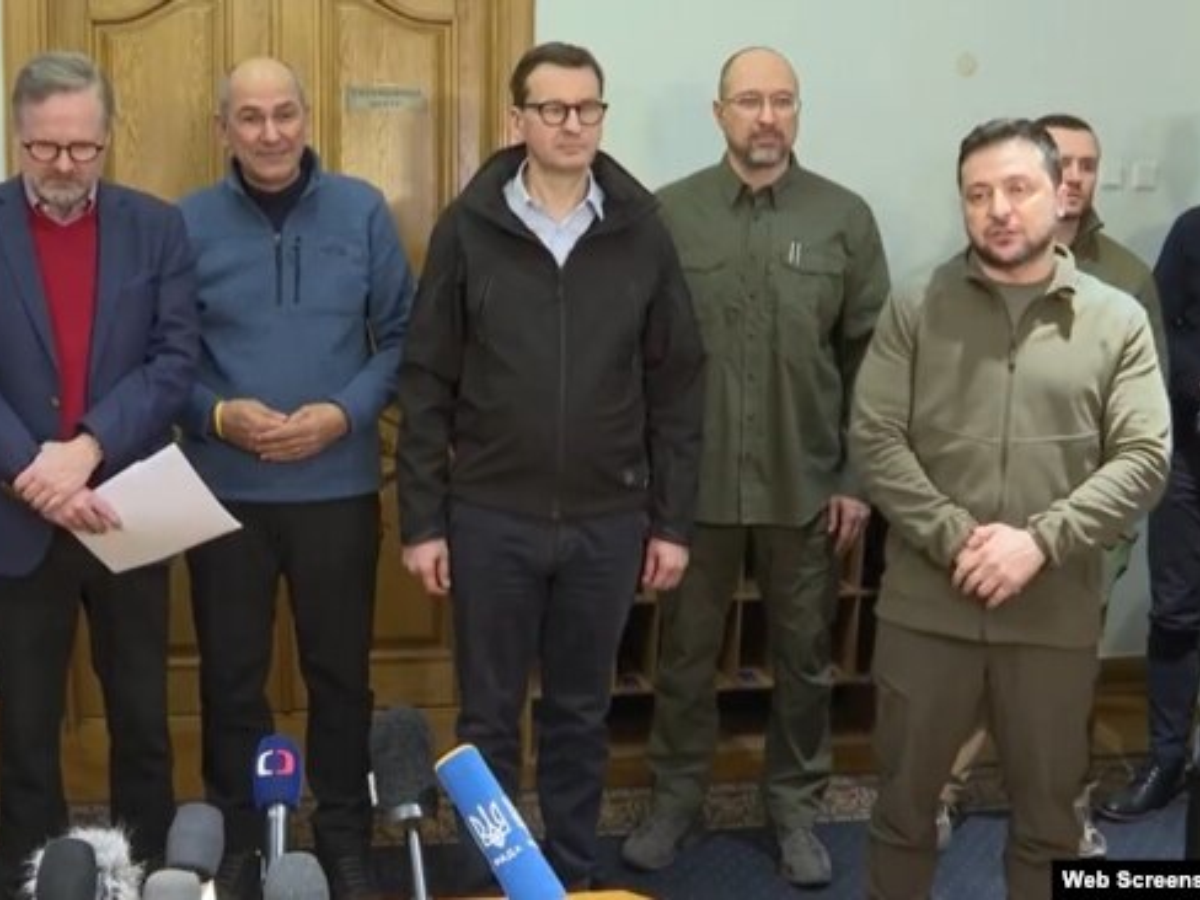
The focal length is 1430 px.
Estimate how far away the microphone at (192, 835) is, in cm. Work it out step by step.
Opposite edges: (203, 802), (203, 878)
Actual span parallel to the image plane ≈ 7.8 cm
Span in the image = 878 - 802 = 76 px
Depth = focal length · actual span / span in the image = 1430 · 7.8 / 76 = 146.8 cm
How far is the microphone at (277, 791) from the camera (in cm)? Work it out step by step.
Opposite edges: (272, 733), (272, 863)
Actual span parallel to the image plane ≈ 15.8 cm
Span in the image = 863 - 733 = 130 px
Depth = focal length · actual span / span in the image = 1430 · 15.8 / 130 = 173.8 cm
